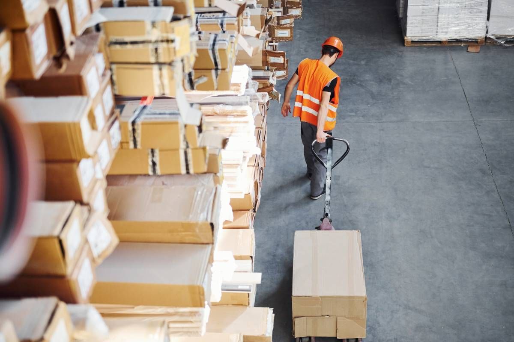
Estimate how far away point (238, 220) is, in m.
5.121
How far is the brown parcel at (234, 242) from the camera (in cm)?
468.0
